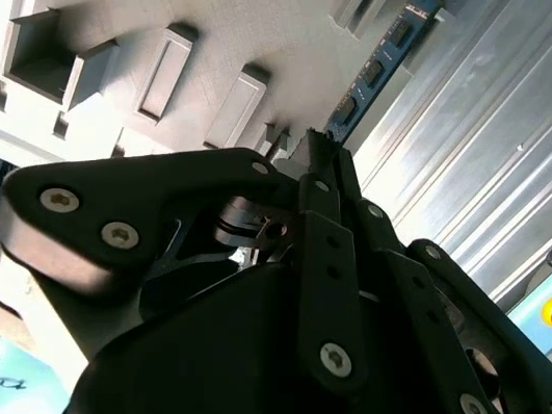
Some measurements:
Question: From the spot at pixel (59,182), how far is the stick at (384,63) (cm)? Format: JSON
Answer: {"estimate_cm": 11.9}

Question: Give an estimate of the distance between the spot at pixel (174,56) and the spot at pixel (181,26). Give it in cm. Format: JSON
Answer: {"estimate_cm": 1.8}

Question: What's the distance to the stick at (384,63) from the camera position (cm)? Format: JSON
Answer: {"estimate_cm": 15.1}

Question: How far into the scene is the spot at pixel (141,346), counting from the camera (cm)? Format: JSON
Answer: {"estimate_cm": 6.3}

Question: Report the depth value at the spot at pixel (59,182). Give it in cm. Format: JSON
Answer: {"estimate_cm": 8.2}

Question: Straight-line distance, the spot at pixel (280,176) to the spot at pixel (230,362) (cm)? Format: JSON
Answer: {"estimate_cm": 7.2}

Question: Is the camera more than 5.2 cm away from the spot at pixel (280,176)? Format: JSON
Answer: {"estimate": true}

